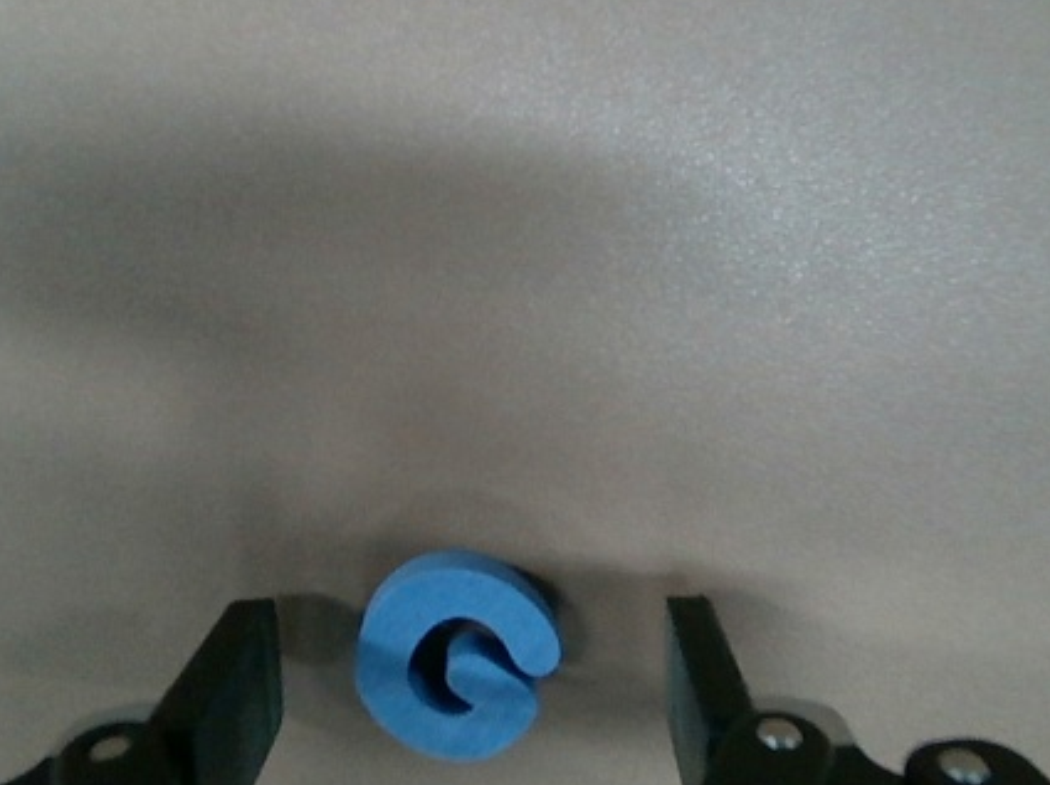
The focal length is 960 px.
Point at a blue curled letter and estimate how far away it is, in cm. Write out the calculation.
Pixel: (460, 640)
Opposite edges: (412, 747), (497, 561)
Span in the image = √((497 − 412)² + (747 − 561)²) = 205 px
True span ≈ 3.3 cm
Distance = focal length × true span ÷ span in the image = 960 × 3.3 ÷ 205 = 15.5 cm
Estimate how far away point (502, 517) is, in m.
0.156
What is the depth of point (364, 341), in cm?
15.3
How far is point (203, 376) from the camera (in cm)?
15.2
